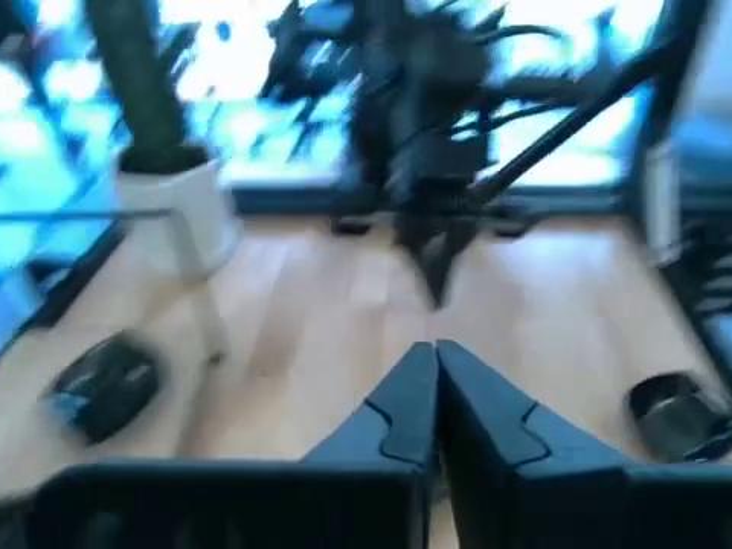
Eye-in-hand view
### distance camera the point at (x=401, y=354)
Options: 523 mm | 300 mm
523 mm

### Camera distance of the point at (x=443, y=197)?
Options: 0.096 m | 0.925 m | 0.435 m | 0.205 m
0.435 m

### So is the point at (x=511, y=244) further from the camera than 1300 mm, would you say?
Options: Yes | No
No

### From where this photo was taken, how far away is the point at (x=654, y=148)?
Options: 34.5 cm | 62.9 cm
62.9 cm

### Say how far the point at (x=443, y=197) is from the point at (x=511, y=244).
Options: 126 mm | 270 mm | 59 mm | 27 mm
270 mm

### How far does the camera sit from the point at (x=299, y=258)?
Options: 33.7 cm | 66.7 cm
66.7 cm

